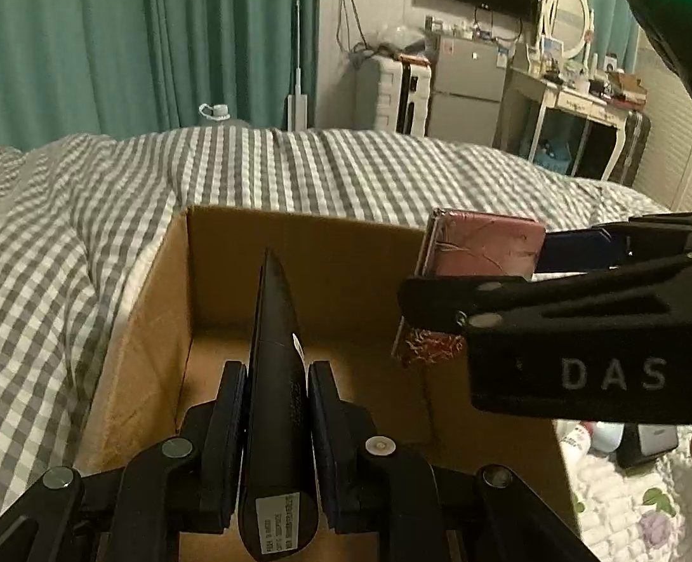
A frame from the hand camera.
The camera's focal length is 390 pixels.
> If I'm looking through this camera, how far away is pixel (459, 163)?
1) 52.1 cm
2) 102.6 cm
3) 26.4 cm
1)
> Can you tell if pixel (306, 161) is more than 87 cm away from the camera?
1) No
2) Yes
1)
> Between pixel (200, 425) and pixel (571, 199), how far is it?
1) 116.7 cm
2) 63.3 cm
2)
